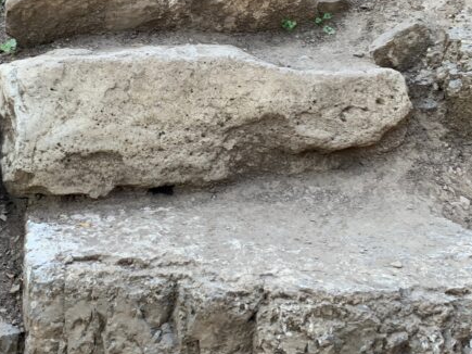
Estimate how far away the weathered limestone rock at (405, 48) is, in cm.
249.6
